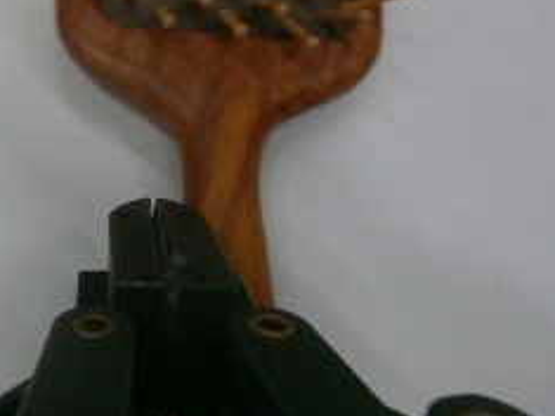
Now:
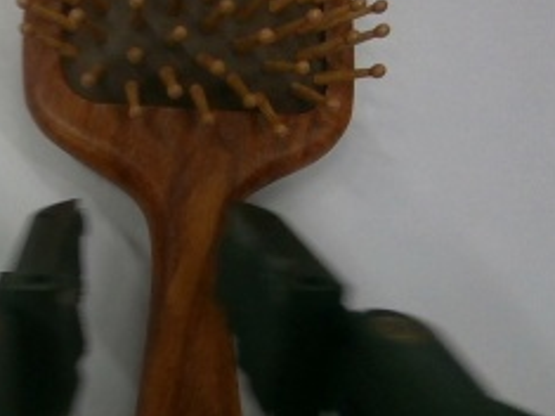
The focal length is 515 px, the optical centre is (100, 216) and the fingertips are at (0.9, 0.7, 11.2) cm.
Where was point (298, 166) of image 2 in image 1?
[330, 96]
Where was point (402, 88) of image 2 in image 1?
[430, 23]
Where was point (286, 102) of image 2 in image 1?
[317, 29]
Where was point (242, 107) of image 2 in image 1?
[273, 33]
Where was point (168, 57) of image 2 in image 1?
out of view
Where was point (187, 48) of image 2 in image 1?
out of view
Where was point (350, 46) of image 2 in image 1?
out of view
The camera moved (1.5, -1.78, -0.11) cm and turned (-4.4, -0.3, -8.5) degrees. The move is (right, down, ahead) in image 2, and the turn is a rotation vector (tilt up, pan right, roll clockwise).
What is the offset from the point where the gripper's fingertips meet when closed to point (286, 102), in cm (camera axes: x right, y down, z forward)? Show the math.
Same point in image 1: (317, 29)
Lens distortion: small
Without the rotation = (317, 29) rotated by (4.4, 0.3, 8.5) degrees = (356, 18)
Disparity in y = 18 − 102 = -84 px
Pixels from centre = 18 − 216 = -198 px
Depth = (focal length × move down − pixels from centre × move ahead) ÷ disparity = (515 × (-1.78) − (-198) × (-0.11)) ÷ (-84) = (-916.7 − 21.78) ÷ (-84) = -938.48 ÷ (-84) = 11.2 cm
Right of the camera = (x − centre x) × depth ÷ focal length = (286 − 100) × 11.2 ÷ 515 = 4.0 cm
Down from the camera = (y − centre y) × depth ÷ focal length = (102 − 216) × 11.2 ÷ 515 = -2.5 cm
From the fingertips = (right, down, depth) − fingertips = (4.0, -2.5, 11.2) − (0.9, 0.7, 11.2) = (3.1, -3.2, 0.0) cm
If I closed now, would that point be between the fingertips? no
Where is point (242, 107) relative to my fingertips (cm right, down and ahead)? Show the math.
Same point in image 1: (273, 33)
Lens distortion: small
Without the rotation = (273, 33) rotated by (4.4, 0.3, 8.5) degrees = (310, 16)
Disparity in y = 16 − 107 = -91 px
Pixels from centre = 16 − 216 = -200 px
Depth = (focal length × move down − pixels from centre × move ahead) ÷ disparity = (515 × (-1.78) − (-200) × (-0.11)) ÷ (-91) = (-916.7 − 22) ÷ (-91) = -938.7 ÷ (-91) = 10.3 cm
Right of the camera = (x − centre x) × depth ÷ focal length = (242 − 100) × 10.3 ÷ 515 = 2.8 cm
Down from the camera = (y − centre y) × depth ÷ focal length = (107 − 216) × 10.3 ÷ 515 = -2.2 cm
From the fingertips = (right, down, depth) − fingertips = (2.8, -2.2, 10.3) − (0.9, 0.7, 11.2) = (1.9, -2.9, -0.9) cm
If I closed now, would that point be between the fingertips? no
